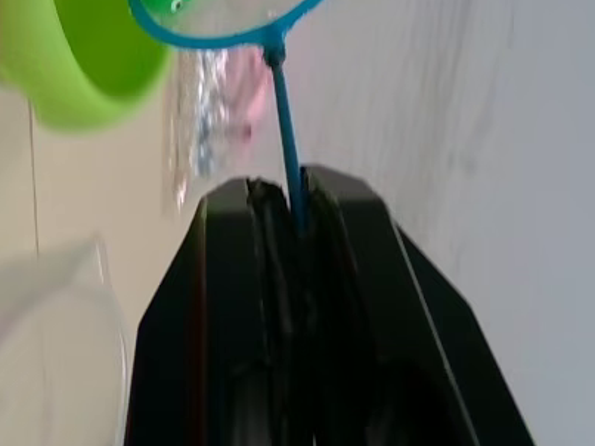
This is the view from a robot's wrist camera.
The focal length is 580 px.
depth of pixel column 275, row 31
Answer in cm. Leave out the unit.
15.8
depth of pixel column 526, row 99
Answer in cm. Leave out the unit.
62.1
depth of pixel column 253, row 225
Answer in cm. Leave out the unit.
7.3
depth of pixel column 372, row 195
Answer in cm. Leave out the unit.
7.7
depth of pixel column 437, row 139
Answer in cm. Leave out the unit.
65.0
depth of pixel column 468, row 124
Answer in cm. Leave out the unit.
63.9
